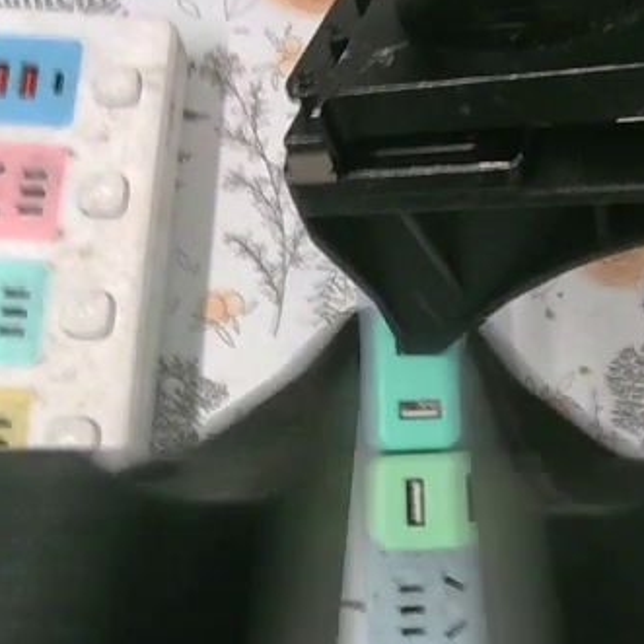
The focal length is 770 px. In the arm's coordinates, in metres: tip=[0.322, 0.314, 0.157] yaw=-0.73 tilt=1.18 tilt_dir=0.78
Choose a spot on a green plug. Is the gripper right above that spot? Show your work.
Green plug: at (419, 506)
Spot straight below the gripper: (354, 403)
Gap right in the picture: about 0.014 m
Gap up in the picture: about -0.033 m
Picture right, in the arm's axes = (cos(yaw), sin(yaw)) = (cos(-0.73), sin(-0.73)) = (0.745, -0.667)
Picture up, in the arm's axes = (-sin(yaw), cos(yaw)) = (0.667, 0.745)
Move = gap right * picture right + gap up * picture up = 0.014 * (0.745, -0.667) + (-0.033) * (0.667, 0.745) = (-0.012, -0.034) m
Target = tip + move = (0.322, 0.314) + (-0.012, -0.034) = (0.310, 0.280) m
Distance to move = sqrt((-0.012)^2 + (-0.034)^2) = 0.036 m
Lined up (within 0.02 m)? 0.036 >= 0.02, so no
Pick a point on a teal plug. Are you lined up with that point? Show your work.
Teal plug: at (419, 405)
Spot straight below the gripper: (354, 403)
Gap right in the picture: about 0.013 m
Gap up in the picture: about -0.006 m
Picture right, in the arm's axes = (cos(yaw), sin(yaw)) = (cos(-0.73), sin(-0.73)) = (0.745, -0.667)
Picture up, in the arm's axes = (-sin(yaw), cos(yaw)) = (0.667, 0.745)
Move = gap right * picture right + gap up * picture up = 0.013 * (0.745, -0.667) + (-0.006) * (0.667, 0.745) = (0.006, -0.013) m
Target = tip + move = (0.322, 0.314) + (0.006, -0.013) = (0.328, 0.301) m
Distance to move = sqrt(0.006^2 + (-0.013)^2) = 0.014 m
Lined up (within 0.02 m)? 0.014 < 0.02, so yes
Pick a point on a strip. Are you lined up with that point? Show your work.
Strip: at (413, 617)
Spot straight below the gripper: (354, 403)
Gap right in the picture: about 0.019 m
Gap up in the picture: about -0.069 m
Picture right, in the arm's axes = (cos(yaw), sin(yaw)) = (cos(-0.73), sin(-0.73)) = (0.745, -0.667)
Picture up, in the arm's axes = (-sin(yaw), cos(yaw)) = (0.667, 0.745)
Move = gap right * picture right + gap up * picture up = 0.019 * (0.745, -0.667) + (-0.069) * (0.667, 0.745) = (-0.032, -0.064) m
Target = tip + move = (0.322, 0.314) + (-0.032, -0.064) = (0.290, 0.250) m
Distance to move = sqrt((-0.032)^2 + (-0.064)^2) = 0.072 m
Lined up (within 0.02 m)? 0.072 >= 0.02, so no
